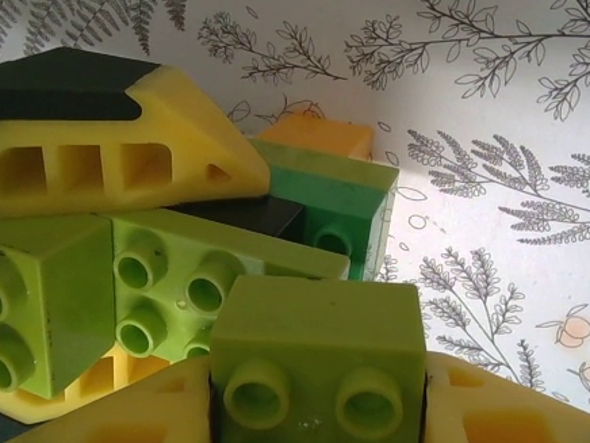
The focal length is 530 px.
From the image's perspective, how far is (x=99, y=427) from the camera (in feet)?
0.24

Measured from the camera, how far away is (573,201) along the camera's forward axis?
176mm

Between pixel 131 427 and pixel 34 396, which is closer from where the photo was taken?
pixel 131 427

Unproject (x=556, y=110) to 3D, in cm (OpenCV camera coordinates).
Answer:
(8.5, -3.6, 16.7)

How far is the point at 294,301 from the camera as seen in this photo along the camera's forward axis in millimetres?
85

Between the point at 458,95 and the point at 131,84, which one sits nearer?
the point at 131,84

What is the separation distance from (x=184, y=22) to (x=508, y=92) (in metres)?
0.12

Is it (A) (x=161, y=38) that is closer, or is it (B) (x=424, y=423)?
(B) (x=424, y=423)

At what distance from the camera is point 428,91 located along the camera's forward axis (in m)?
0.18

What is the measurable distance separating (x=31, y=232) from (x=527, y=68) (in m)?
0.15

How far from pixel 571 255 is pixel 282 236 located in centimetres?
12.2

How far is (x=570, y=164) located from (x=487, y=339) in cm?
7.5

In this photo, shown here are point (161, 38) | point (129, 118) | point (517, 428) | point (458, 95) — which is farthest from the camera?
point (161, 38)

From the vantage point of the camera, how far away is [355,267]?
0.12m

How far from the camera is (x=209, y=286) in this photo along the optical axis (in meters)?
0.11

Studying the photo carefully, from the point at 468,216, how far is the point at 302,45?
86 millimetres

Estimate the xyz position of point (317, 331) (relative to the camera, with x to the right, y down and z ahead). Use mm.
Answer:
(3, 16, 79)

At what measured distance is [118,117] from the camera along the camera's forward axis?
0.10 m

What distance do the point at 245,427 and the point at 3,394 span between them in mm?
65

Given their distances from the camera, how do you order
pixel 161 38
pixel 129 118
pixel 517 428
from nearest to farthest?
pixel 517 428 < pixel 129 118 < pixel 161 38

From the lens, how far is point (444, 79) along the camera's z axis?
175mm

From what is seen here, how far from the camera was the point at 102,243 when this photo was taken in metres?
0.11

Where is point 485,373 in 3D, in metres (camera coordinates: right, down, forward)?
(0.029, 0.023, 0.082)
